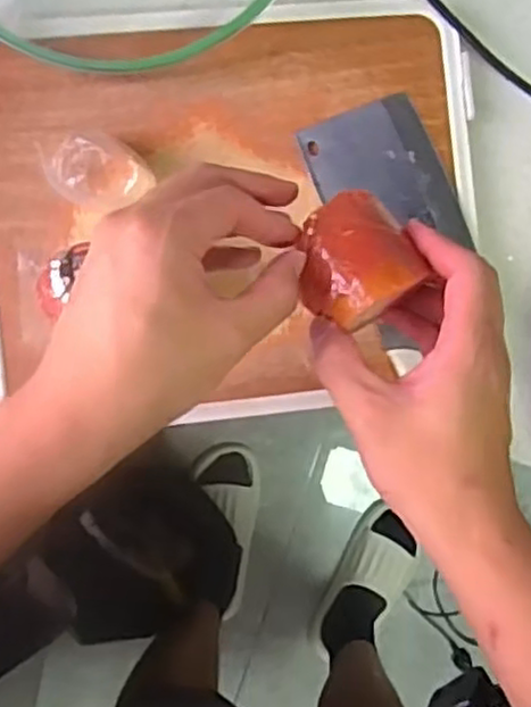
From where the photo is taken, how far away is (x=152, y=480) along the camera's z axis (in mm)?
1210

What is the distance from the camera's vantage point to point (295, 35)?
58.4cm

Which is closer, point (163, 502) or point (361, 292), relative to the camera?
point (361, 292)

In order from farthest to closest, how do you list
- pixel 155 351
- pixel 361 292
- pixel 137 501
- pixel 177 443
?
pixel 177 443, pixel 137 501, pixel 361 292, pixel 155 351

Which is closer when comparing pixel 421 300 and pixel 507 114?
pixel 421 300

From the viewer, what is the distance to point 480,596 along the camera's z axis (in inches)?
13.50

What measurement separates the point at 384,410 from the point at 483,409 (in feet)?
0.15

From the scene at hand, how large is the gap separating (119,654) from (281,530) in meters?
0.38

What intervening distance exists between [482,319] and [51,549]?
930mm

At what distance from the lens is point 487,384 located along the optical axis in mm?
354

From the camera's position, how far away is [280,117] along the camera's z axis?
591 millimetres

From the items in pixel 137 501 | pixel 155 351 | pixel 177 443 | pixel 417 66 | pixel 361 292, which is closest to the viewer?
pixel 155 351

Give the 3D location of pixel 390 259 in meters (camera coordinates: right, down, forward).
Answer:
(0.060, -0.045, 0.370)

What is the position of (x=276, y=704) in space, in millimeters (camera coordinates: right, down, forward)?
(23, 619, 1405)

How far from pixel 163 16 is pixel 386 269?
333 millimetres

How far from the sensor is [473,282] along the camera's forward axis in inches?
14.29

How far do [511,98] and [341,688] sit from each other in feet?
2.79

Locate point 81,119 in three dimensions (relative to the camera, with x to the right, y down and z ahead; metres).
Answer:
(-0.134, -0.172, 0.582)

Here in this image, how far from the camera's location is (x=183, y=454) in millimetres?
1367

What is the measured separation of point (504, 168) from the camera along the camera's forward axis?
607mm

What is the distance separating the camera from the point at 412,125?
592 mm

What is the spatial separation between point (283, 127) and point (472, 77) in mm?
154

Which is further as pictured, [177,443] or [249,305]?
[177,443]
